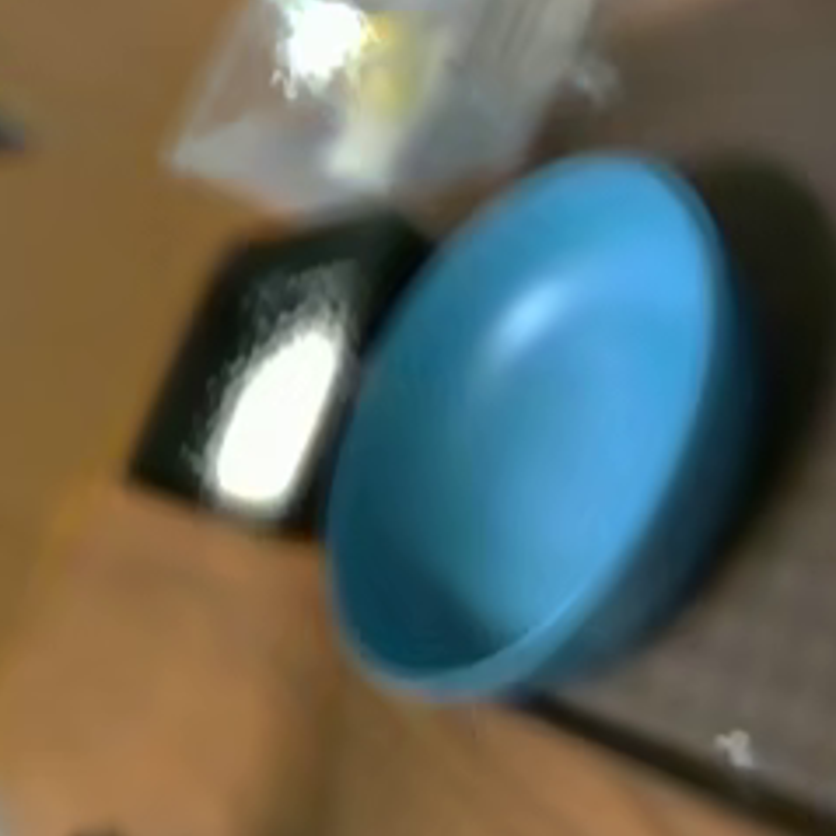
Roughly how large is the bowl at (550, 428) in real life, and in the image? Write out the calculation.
True span ≈ 19.6 cm
Edge pixels: (473, 695), (631, 158)
Apparent span = √((631 − 473)² + (695 − 158)²) = 560 px
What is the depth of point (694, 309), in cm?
40.4
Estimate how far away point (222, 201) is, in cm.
110.1
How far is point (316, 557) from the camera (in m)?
0.573
